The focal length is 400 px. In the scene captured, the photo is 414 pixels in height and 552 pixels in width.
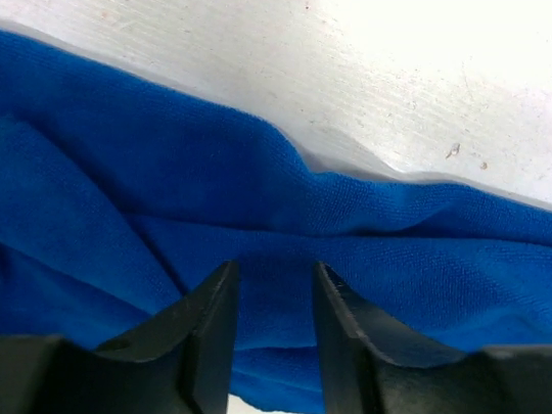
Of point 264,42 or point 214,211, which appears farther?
point 214,211

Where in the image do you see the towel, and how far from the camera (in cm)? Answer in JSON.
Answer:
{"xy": [423, 257], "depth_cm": 15.8}

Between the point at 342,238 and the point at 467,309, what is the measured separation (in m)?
0.058

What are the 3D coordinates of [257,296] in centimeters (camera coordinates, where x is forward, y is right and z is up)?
(16.4, -0.8, -3.7)

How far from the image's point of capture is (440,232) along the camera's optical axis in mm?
164

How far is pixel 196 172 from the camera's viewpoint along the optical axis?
0.535 feet

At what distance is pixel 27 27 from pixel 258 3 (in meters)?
0.086

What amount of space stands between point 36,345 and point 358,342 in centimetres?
5.5

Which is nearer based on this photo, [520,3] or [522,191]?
[520,3]

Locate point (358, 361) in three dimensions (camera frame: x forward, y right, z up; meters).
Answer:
(0.063, 0.013, -0.024)

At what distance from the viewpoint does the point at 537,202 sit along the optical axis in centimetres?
17.2

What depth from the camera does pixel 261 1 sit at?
0.143 metres

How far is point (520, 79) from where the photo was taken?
0.150 m

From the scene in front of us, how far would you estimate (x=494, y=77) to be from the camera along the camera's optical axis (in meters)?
0.150

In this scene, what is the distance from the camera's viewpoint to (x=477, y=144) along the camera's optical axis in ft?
0.531

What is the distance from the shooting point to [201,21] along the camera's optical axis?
0.479 ft

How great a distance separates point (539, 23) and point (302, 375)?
0.166 meters
